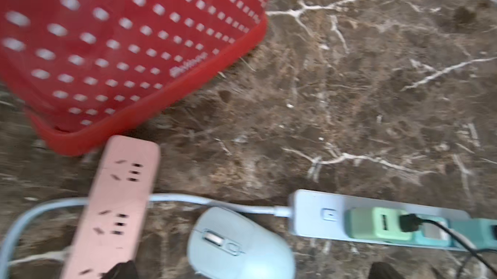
Q1. Should someone behind the camera, looking the same way, grab the pink power strip with their right or left hand to avoid reaching across their body?
A1. left

Q2. If the robot turns its camera a little to the right, does the pink power strip move toward the middle of the view?
A2. no

